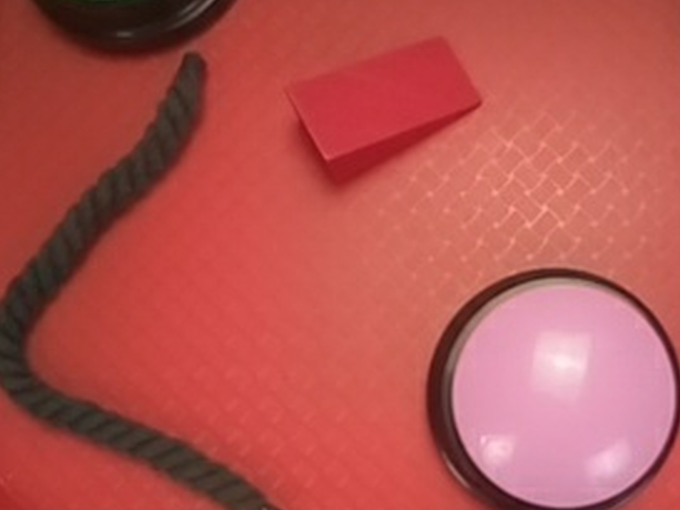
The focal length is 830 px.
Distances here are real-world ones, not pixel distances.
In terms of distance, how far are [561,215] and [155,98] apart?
152 mm

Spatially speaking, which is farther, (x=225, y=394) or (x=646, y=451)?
(x=225, y=394)

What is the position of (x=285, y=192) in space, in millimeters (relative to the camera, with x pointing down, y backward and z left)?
(-22, -306, 19)

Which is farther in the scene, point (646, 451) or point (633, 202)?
point (633, 202)

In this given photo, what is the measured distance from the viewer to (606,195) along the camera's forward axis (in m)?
0.290

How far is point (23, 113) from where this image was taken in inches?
12.88

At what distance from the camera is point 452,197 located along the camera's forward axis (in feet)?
0.975

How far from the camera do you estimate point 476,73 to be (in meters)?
0.306

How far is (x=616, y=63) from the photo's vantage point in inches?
11.79

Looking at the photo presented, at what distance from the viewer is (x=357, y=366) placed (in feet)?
0.952

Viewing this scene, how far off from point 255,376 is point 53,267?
79 mm

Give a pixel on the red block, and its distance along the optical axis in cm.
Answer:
(384, 105), 29.3 cm

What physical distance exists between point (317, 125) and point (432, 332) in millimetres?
79

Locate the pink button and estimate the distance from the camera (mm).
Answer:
(556, 394), 245 mm

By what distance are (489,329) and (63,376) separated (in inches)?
6.05

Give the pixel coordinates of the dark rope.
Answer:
(11, 332)

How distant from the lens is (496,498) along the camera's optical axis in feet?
0.850

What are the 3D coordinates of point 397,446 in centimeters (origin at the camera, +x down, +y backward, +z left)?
(6.6, -28.3, -1.9)

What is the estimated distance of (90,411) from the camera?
0.957 ft
